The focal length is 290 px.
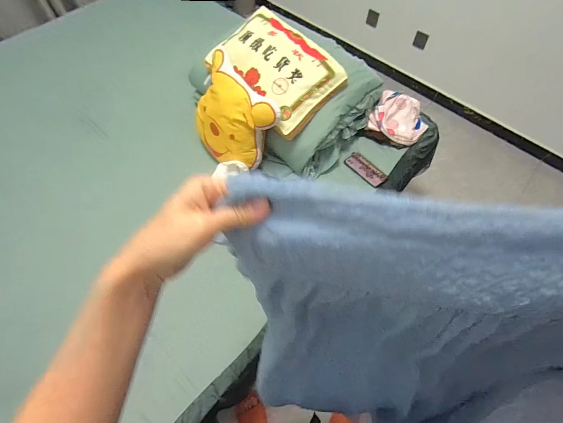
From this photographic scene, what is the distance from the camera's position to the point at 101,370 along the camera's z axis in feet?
0.766

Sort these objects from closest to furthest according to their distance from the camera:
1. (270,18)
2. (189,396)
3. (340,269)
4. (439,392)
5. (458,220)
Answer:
(458,220) < (340,269) < (439,392) < (189,396) < (270,18)

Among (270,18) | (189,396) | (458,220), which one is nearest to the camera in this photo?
(458,220)

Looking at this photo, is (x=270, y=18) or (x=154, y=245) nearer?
(x=154, y=245)

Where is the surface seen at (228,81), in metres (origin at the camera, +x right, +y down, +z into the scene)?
(-0.163, -0.410, 0.936)

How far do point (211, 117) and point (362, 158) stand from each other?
0.575 m

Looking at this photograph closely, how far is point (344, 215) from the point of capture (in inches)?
8.86

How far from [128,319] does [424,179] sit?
181.5 cm

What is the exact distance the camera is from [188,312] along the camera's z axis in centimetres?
77.7

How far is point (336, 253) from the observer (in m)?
0.243

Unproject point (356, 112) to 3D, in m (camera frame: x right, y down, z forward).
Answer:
(0.283, -0.369, 1.079)

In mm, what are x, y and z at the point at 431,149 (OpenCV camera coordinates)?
(662, -271, 1241)

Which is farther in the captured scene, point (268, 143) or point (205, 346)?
point (268, 143)

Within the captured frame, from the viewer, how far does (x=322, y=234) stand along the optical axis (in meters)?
0.236

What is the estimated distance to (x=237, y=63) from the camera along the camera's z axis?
3.397 ft

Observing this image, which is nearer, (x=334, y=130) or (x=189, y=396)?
(x=189, y=396)

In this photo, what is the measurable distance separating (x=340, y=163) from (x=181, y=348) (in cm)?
81.5

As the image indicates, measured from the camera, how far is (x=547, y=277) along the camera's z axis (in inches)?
8.09

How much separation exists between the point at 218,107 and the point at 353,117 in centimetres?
48.5

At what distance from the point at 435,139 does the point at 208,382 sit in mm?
1235

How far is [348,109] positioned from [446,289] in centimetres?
91.3

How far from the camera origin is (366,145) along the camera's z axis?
1.141 m

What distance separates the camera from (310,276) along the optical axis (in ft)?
0.941
